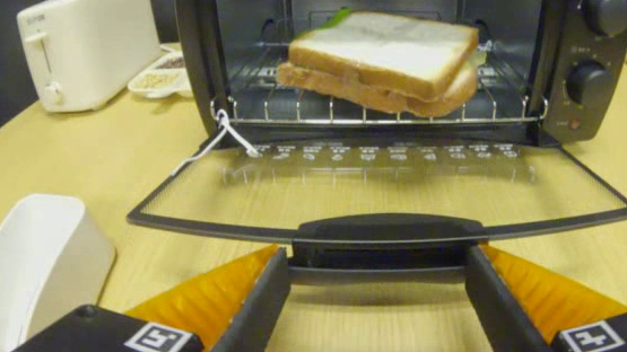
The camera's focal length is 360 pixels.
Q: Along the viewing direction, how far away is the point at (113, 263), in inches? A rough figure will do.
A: The camera is 8 in from the point at (113, 263).
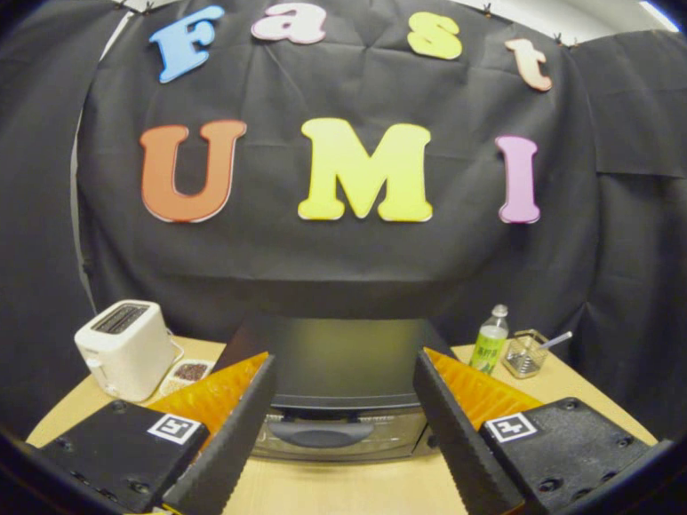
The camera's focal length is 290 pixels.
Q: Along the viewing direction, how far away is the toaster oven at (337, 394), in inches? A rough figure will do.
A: The camera is 11 in from the toaster oven at (337, 394).
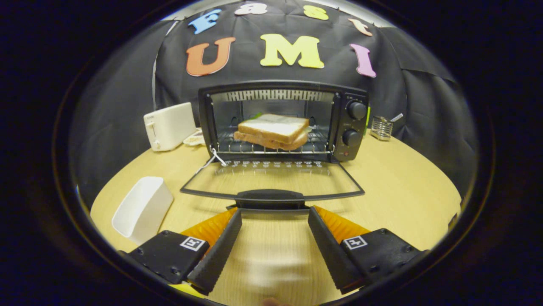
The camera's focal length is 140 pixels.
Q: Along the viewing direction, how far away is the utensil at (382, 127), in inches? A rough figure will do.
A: The camera is 17 in from the utensil at (382, 127).
